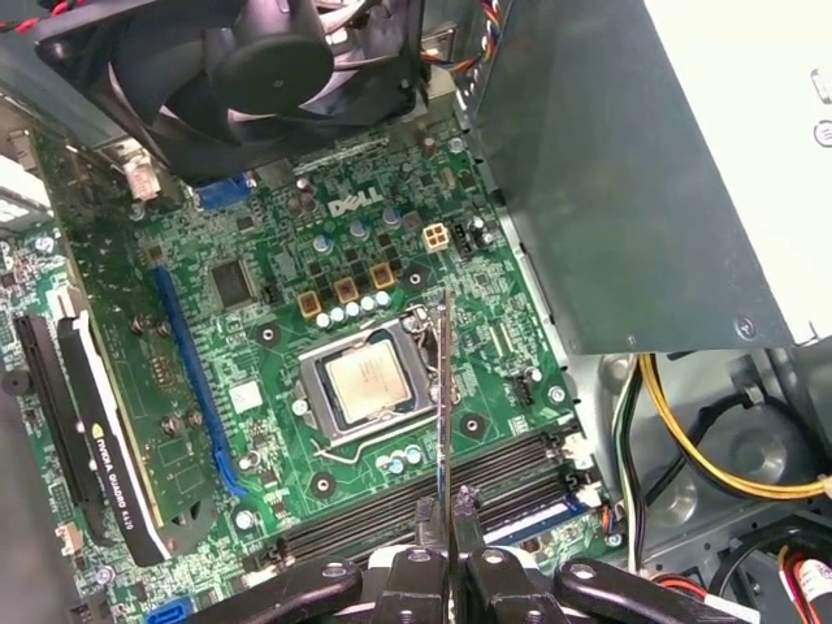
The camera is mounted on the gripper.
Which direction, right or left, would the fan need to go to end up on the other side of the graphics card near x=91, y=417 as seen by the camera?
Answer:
left
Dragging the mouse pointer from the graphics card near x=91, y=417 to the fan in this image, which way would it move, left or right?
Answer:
right
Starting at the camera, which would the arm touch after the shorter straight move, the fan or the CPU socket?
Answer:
the fan
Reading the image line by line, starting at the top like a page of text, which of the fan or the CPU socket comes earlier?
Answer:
the fan
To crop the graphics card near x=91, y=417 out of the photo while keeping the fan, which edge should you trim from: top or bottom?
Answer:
bottom
